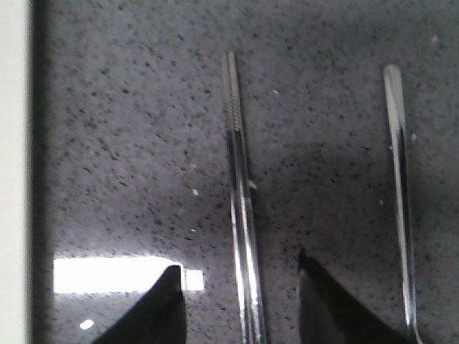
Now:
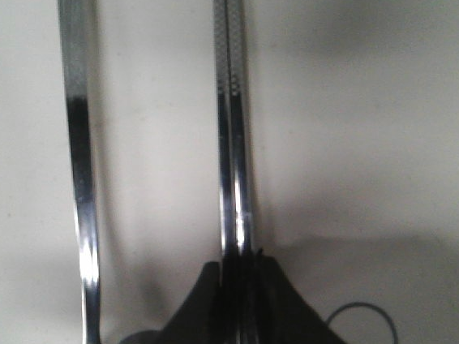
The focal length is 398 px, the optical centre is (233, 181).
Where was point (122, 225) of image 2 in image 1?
out of view
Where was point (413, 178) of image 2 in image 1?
out of view
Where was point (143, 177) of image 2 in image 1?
out of view
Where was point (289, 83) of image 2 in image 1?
out of view
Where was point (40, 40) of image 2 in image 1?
out of view
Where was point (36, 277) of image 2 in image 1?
out of view
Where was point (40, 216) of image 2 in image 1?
out of view
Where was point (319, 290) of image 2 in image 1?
out of view
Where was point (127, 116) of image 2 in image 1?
out of view
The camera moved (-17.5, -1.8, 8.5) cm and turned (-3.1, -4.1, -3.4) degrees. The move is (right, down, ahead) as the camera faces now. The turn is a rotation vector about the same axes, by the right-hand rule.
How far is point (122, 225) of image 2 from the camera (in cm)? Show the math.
Match in image 1: out of view, so can't triangulate
Depth: about 12.7 cm
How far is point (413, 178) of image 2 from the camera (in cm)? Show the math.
Match in image 1: out of view, so can't triangulate
Depth: about 12.2 cm
